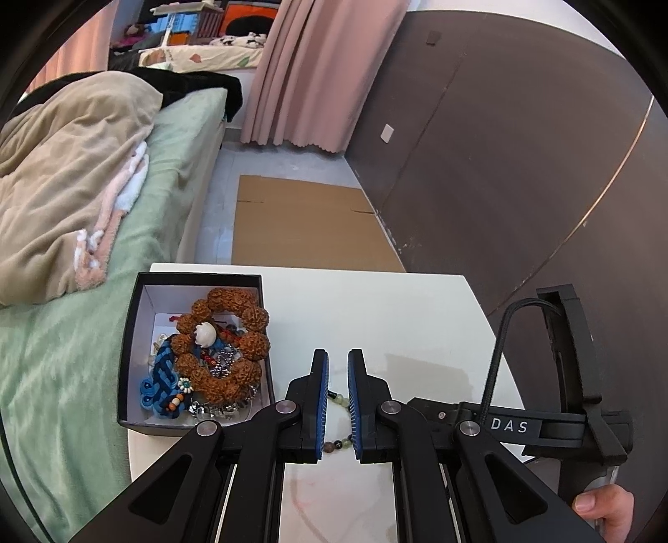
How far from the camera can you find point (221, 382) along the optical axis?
0.154m

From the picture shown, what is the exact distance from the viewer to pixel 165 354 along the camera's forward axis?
6.35 inches

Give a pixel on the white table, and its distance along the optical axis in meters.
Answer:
(375, 309), 0.287 meters

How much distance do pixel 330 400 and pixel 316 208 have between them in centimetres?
103.7

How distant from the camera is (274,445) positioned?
0.063m

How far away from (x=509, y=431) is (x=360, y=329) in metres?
0.182

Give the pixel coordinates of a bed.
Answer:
(84, 208)

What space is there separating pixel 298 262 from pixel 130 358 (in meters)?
0.784

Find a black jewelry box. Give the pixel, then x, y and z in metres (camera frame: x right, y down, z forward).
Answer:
(129, 355), at (-0.142, 0.045, 0.130)

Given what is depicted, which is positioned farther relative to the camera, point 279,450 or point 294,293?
point 294,293

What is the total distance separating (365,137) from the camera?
133.1 centimetres

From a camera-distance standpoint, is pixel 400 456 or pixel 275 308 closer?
pixel 400 456

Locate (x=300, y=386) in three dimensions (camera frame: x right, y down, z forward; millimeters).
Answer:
(-14, 38, 97)

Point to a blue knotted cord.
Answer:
(160, 376)

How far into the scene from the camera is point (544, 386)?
47.1 centimetres

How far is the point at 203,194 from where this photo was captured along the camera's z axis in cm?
72.2

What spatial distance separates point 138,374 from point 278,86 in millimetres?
1465

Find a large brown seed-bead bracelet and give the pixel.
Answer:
(234, 342)

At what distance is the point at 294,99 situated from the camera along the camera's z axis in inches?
45.11

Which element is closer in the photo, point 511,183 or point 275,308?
point 275,308

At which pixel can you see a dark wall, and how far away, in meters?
(501,166), 0.593 meters

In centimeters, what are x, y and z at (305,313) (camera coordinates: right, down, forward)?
(-3.0, 2.3, 25.6)

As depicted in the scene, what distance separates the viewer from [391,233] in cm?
114.4
